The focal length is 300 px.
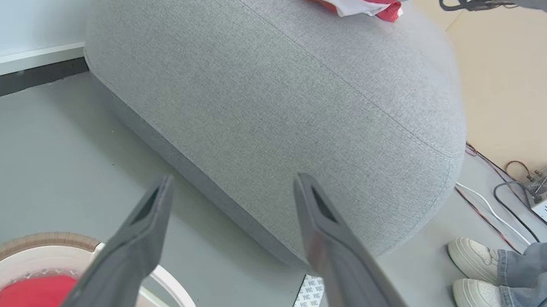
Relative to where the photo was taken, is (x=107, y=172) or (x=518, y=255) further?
(x=518, y=255)

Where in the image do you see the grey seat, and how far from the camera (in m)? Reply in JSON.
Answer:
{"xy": [268, 93], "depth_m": 0.366}

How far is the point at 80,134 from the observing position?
0.49 meters

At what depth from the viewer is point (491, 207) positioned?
110.2 centimetres

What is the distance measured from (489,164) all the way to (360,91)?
1281 mm

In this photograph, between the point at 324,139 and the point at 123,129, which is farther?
the point at 123,129

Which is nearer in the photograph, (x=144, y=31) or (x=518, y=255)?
(x=144, y=31)

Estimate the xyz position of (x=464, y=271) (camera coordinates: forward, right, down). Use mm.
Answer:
(769, 466, 290)

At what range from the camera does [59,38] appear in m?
0.50

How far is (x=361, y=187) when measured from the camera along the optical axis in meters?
0.37

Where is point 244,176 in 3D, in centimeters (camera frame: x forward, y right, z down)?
(41.0, -4.0, 3.2)

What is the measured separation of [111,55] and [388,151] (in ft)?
1.31

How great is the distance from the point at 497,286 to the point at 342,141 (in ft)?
2.24

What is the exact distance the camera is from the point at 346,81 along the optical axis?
364 millimetres

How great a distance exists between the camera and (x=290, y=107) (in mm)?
363

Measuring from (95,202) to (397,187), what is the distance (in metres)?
0.42

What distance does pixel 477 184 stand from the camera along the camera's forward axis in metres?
1.17

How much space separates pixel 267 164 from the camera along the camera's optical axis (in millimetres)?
390
